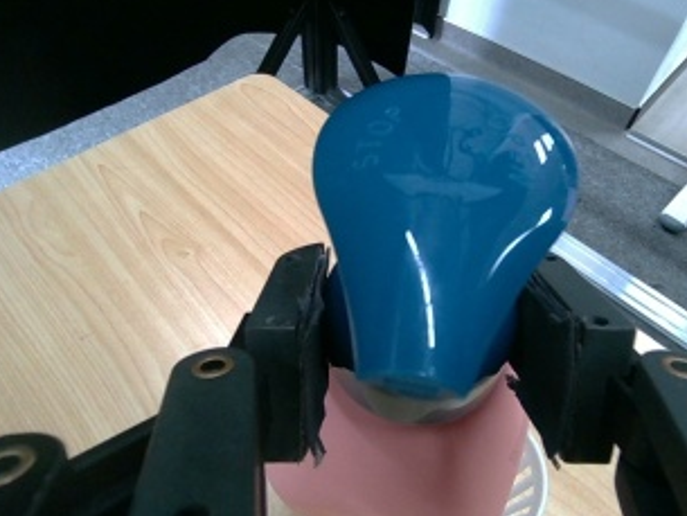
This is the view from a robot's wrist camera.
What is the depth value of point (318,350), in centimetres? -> Close to 8.4 cm.
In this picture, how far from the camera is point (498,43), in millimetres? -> Around 1569 mm.
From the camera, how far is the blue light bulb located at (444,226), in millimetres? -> Estimated at 72 mm.
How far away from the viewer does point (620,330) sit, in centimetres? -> It's 6.9 cm away.
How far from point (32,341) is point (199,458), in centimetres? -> About 35.4 cm, straight-line.
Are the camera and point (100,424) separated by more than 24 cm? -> Yes
